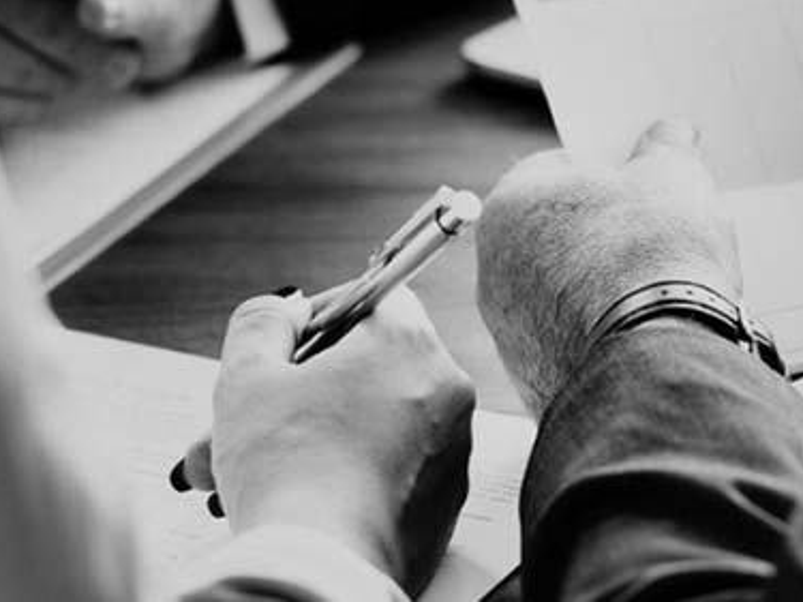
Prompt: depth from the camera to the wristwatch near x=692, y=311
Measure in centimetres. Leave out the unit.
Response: 92.5

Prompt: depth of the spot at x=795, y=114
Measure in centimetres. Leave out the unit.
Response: 112.7

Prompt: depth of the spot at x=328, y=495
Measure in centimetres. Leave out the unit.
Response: 90.3

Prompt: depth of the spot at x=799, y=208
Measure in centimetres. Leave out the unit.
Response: 109.9

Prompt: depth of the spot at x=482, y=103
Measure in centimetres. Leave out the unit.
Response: 126.7

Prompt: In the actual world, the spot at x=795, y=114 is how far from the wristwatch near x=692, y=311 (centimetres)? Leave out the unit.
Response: 23.7

